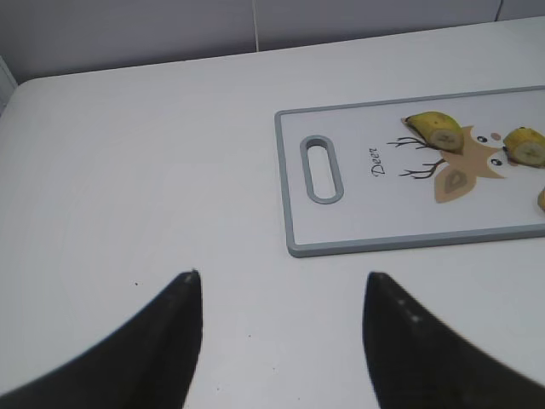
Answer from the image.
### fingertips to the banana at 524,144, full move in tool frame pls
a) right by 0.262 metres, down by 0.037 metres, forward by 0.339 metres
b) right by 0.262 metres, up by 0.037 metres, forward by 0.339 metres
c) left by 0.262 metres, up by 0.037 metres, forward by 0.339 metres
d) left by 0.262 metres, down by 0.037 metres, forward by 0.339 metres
a

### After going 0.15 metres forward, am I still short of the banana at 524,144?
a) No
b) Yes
b

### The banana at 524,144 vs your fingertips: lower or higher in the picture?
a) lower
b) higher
b

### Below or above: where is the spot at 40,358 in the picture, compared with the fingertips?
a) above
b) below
b

